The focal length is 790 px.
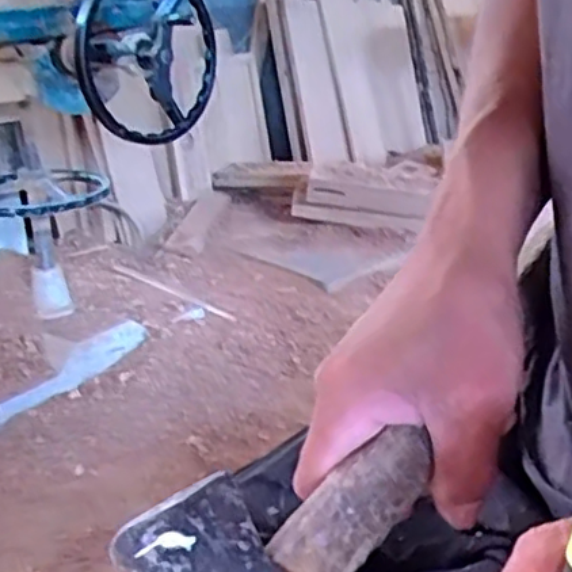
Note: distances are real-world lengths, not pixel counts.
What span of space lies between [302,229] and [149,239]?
488 mm

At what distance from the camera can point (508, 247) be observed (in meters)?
0.331

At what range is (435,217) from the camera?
34.5 cm

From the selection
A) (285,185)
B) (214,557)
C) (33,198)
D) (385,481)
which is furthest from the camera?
(285,185)

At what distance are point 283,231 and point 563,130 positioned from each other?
2.188 metres

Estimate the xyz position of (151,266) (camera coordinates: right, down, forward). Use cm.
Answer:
(-38.3, -5.6, 223.7)

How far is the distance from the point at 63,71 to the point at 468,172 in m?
1.197

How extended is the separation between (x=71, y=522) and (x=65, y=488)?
8.8 centimetres

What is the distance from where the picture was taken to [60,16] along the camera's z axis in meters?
1.328

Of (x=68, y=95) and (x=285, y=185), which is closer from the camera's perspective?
(x=68, y=95)

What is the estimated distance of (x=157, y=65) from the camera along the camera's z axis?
131.7 centimetres

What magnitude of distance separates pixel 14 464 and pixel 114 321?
1.347 ft

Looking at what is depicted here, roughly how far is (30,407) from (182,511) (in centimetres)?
140.2

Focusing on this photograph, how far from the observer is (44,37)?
134.5 centimetres

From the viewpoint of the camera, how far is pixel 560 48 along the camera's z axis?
305 mm

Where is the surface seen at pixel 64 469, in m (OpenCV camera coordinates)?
(-0.418, 0.346, 1.501)

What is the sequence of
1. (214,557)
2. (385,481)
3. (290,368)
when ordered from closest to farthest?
(214,557) < (385,481) < (290,368)

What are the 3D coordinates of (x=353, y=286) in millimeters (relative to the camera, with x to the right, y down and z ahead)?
(182, 1, 2137)

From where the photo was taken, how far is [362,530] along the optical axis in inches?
11.45

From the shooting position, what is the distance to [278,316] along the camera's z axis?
206.3 centimetres

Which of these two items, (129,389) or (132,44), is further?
(129,389)

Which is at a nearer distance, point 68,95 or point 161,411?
point 68,95

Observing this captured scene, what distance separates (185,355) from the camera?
1.804 meters
